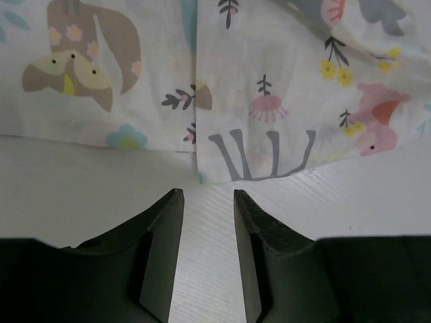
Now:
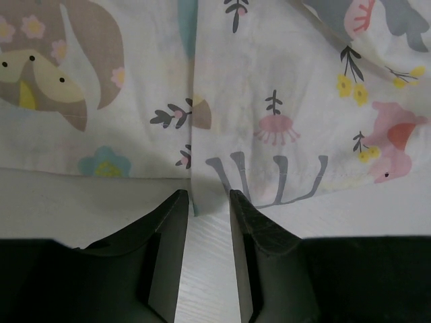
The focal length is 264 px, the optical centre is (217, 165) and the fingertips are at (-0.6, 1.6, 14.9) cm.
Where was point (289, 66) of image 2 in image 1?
[277, 54]
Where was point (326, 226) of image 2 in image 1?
[320, 198]
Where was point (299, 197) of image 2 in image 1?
[292, 170]
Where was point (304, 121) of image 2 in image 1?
[291, 100]
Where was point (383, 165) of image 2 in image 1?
[368, 139]
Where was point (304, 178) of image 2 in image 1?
[294, 151]
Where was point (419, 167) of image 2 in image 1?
[406, 141]
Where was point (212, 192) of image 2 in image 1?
[215, 164]
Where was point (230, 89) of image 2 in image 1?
[227, 75]
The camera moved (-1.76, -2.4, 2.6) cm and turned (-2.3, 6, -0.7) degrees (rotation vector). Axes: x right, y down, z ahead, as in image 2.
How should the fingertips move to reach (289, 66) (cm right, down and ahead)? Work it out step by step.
In image 1: (277, 54)
Lens distortion: small
Corrected for the turn = (277, 54) rotated by (2.3, -6, 0.7) degrees = (251, 44)
Shift in x = 251 - 289 = -38 px
Pixels from centre = 251 - 217 = 34 px
Depth = (focal length × move right - pixels from centre × move ahead) / shift = (264 × (-1.76) - 34 × 2.6) / (-38) = (-464.64 - 88.4) / (-38) = -553.04 / (-38) = 14.6 cm
Right of the camera = (x - centre x) × depth / focal length = (289 - 217) × 14.6 / 264 = 4.0 cm
Down from the camera = (y - centre y) × depth / focal length = (66 - 165) × 14.6 / 264 = -5.5 cm
From the fingertips = (right, down, depth) - fingertips = (4.0, -5.5, 14.6) - (-0.6, 1.6, 14.9) = (4.6, -7.1, -0.3) cm
Would the fingertips close on that exact spot? no
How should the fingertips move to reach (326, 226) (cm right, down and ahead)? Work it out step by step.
In image 1: (320, 198)
Lens distortion: small
Corrected for the turn = (320, 198) rotated by (2.3, -6, 0.7) degrees = (289, 187)
Shift in y = 187 - 226 = -39 px
Pixels from centre = 187 - 165 = 22 px
Depth = (focal length × move down - pixels from centre × move ahead) / shift = (264 × (-2.4) - 22 × 2.6) / (-39) = (-633.6 - 57.2) / (-39) = -690.8 / (-39) = 17.7 cm
Right of the camera = (x - centre x) × depth / focal length = (326 - 217) × 17.7 / 264 = 7.3 cm
Down from the camera = (y - centre y) × depth / focal length = (226 - 165) × 17.7 / 264 = 4.1 cm
From the fingertips = (right, down, depth) - fingertips = (7.3, 4.1, 17.7) - (-0.6, 1.6, 14.9) = (7.9, 2.5, 2.8) cm
Would the fingertips close on that exact spot? no
